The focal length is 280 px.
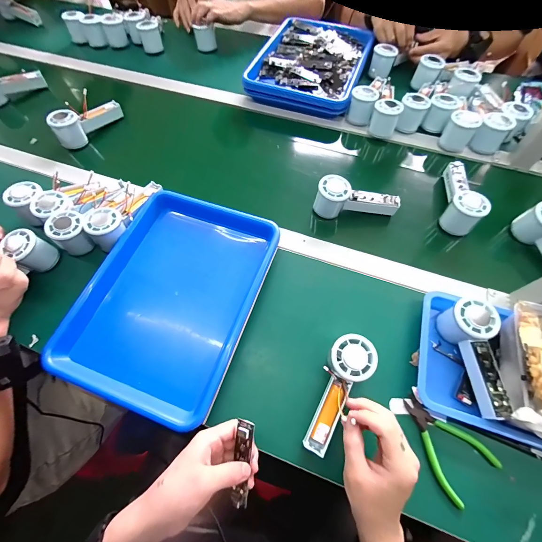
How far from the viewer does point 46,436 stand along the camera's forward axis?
20.40 inches

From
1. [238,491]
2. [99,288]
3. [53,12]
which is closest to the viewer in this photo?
[238,491]

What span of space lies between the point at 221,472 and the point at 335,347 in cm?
19.2

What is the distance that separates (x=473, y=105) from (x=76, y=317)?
0.896 m

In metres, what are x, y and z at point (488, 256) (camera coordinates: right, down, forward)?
(0.446, -0.030, 0.572)

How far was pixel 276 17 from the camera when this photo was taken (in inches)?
30.96

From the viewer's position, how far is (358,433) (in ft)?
0.992

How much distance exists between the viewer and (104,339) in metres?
0.434

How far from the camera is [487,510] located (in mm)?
335

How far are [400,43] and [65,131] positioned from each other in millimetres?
808

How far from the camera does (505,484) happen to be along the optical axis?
344 millimetres

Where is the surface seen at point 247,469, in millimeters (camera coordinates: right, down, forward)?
(-26, 222, 310)

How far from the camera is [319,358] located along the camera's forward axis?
427 mm

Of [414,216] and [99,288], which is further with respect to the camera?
[414,216]

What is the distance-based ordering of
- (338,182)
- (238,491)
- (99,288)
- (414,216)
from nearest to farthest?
(238,491) < (99,288) < (338,182) < (414,216)

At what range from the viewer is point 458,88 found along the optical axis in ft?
2.071

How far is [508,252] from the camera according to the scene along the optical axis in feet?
1.764

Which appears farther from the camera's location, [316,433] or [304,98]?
[304,98]

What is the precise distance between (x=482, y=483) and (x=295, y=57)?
90.0 cm

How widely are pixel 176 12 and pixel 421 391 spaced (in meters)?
1.163

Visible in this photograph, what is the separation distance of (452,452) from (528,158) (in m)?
0.563

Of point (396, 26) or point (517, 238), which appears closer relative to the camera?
point (517, 238)

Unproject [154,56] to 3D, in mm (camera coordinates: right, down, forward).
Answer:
(-349, -642, 833)
